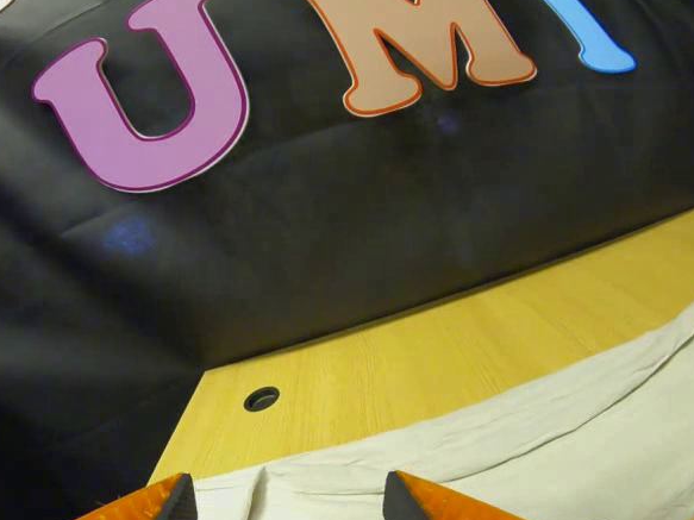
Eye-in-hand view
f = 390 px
Not the pixel distance, the real one: how far is the white trousers located at [575, 440] from the spot at pixel [452, 399]? A rough figure will do.
Answer: My estimate is 15 cm.
The yellow table located at [433, 368] is further than the white trousers located at [575, 440] by how much? A rough figure will do.
Answer: Close to 19 cm.
How far into the scene is the spot at pixel [267, 449], counting from the camera? A rough figure will do.
Answer: Roughly 35 cm.
